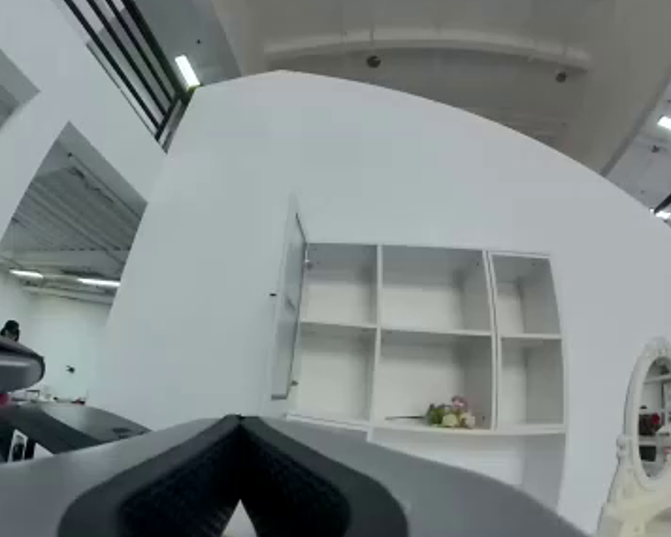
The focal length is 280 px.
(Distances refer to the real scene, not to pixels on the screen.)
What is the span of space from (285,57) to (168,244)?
374.5cm

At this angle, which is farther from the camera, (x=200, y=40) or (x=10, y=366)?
(x=200, y=40)

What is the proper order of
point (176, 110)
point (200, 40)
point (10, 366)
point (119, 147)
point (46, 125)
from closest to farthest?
point (10, 366) → point (46, 125) → point (119, 147) → point (176, 110) → point (200, 40)

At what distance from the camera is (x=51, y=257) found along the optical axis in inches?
105.82

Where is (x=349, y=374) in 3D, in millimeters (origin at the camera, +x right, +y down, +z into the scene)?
(68, 414, 1115)

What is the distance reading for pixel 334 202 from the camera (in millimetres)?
1436

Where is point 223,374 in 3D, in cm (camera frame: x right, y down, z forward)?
(-46.2, 45.9, 110.6)

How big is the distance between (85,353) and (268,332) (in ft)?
14.35

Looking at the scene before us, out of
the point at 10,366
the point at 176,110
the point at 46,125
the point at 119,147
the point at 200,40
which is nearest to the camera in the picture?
the point at 10,366

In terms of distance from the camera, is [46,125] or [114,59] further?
[114,59]

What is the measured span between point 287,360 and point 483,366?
667 millimetres

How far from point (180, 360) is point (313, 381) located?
620mm

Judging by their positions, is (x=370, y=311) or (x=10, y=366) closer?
(x=10, y=366)

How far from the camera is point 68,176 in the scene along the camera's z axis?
1437mm

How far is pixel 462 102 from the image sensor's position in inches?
156.60

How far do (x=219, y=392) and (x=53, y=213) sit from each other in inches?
100.11

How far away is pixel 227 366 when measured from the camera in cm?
111.9

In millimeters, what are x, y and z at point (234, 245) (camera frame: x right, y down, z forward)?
(-495, -118, 1359)

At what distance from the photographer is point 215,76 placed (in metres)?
3.69

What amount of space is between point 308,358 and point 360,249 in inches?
19.02

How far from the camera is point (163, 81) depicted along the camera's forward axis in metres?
1.81

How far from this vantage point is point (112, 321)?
120.0 cm

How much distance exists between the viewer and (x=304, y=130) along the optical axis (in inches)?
65.31
